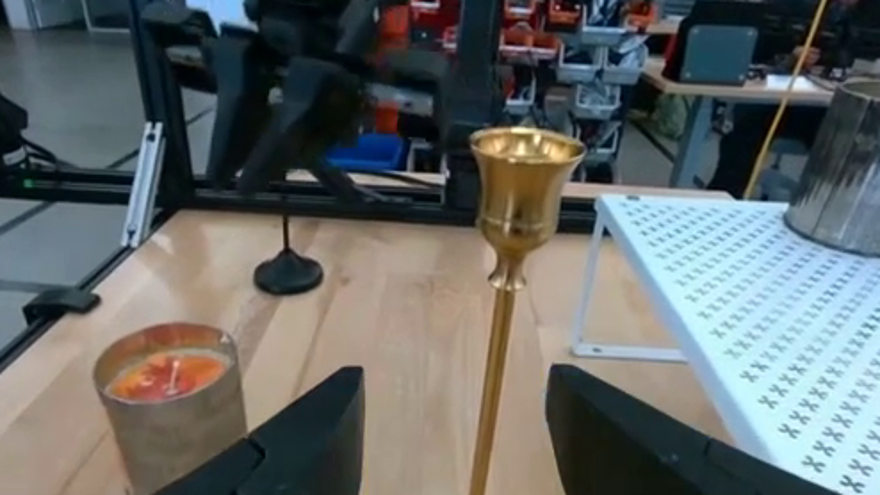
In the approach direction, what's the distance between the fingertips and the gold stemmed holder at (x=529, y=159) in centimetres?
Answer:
6.0
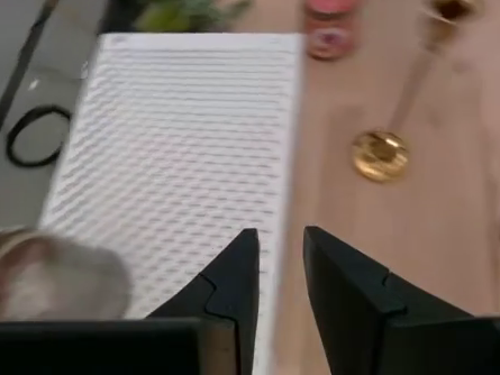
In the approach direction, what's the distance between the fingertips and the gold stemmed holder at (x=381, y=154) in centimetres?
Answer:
31.3
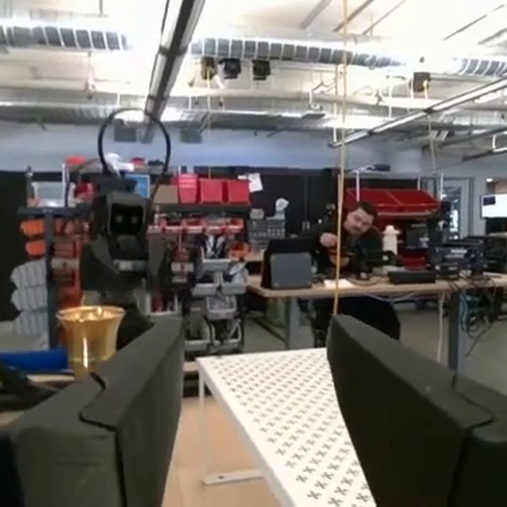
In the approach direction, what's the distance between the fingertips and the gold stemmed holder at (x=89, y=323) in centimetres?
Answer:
9.2
